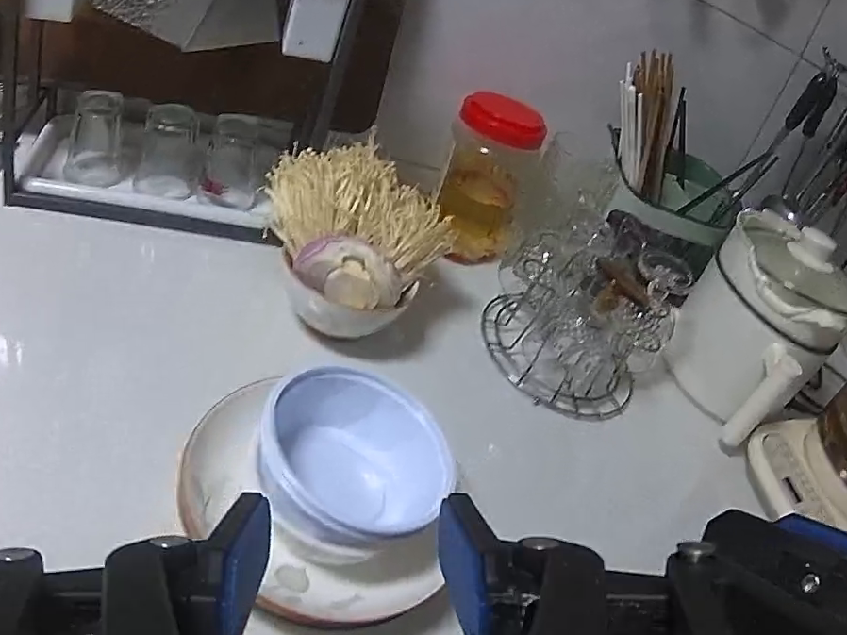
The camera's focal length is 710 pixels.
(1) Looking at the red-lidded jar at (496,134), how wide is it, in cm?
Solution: 8 cm
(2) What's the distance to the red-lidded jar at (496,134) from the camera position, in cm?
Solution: Depth: 68 cm.
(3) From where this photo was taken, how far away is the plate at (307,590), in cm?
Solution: The plate at (307,590) sits about 41 cm away.
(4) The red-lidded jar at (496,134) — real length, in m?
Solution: close to 0.18 m
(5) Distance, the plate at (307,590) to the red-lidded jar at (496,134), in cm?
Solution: It's about 48 cm.
